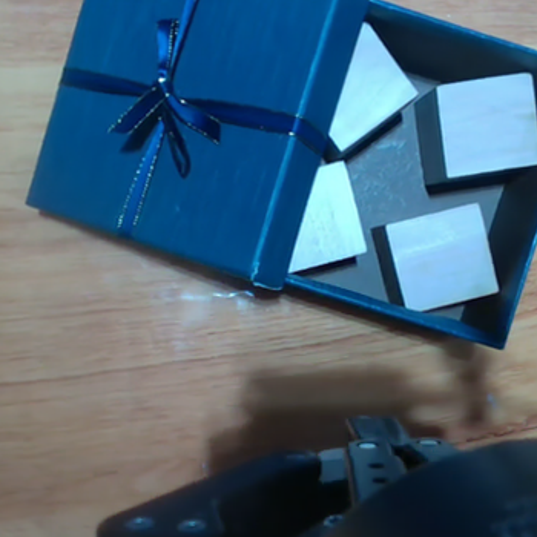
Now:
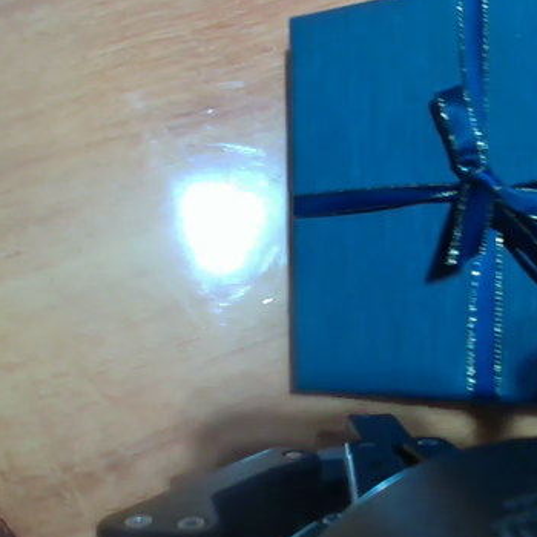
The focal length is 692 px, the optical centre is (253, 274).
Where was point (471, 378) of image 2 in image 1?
[121, 220]
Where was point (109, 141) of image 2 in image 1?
out of view
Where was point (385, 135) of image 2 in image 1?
[127, 41]
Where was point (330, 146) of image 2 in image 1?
[95, 39]
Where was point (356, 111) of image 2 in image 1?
[117, 18]
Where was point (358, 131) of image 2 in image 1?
[113, 33]
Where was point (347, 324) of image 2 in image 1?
[67, 167]
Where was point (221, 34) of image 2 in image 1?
out of view
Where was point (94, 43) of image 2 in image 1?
out of view
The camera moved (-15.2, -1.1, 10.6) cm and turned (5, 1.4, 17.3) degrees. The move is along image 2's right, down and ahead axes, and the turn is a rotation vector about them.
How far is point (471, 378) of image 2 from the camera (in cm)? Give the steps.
Match in image 1: (121, 220)
Lens distortion: small
Corrected for the turn = (121, 220) rotated by (-5, -1.4, -17.3) degrees = (103, 324)
Shift in x = 103 - 471 = -368 px
Pixels from centre = 103 - 253 = -150 px
Depth = (focal length · move right - pixels from centre · move ahead) / shift = (692 · (-15.2) - (-150) · 10.6) / (-368) = (-10518.4 - (-1590)) / (-368) = -8928.4 / (-368) = 24.3 cm
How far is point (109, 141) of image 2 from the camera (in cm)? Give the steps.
Match in image 1: out of view, so can't triangulate
Estimated depth ≈ 30.6 cm
